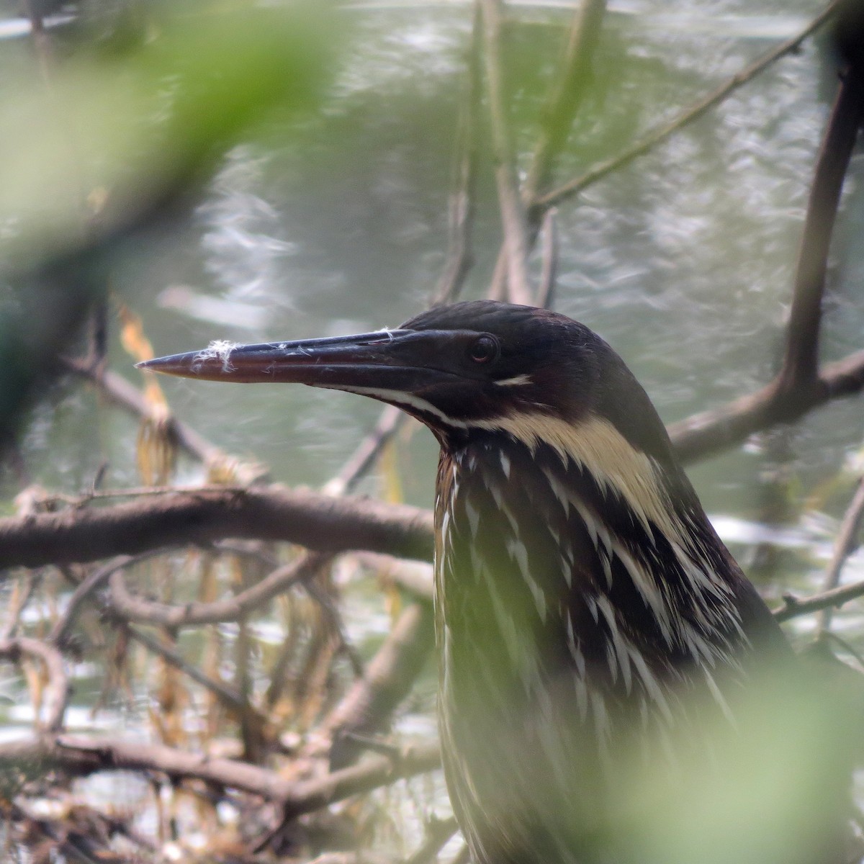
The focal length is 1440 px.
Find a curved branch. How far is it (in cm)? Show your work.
Position in the image: (221, 770)
Edges: (0, 752), (439, 766)
Size in pixels = √((439 - 0)² + (766 - 752)²) = 439 px
Actual size ≈ 13.7 cm
Distance = focal length · actual size / size in pixels = 1440 · 13.7 / 439 = 44.9 cm
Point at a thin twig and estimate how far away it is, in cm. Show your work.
Position in the image: (216, 608)
Edges: (116, 614), (328, 562)
Size in pixels = √((328 - 116)² + (614 - 562)²) = 218 px
Actual size ≈ 7.2 cm
Distance = focal length · actual size / size in pixels = 1440 · 7.2 / 218 = 47.6 cm
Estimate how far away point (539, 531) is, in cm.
33.5
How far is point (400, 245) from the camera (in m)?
0.603
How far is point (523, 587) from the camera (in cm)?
33.6
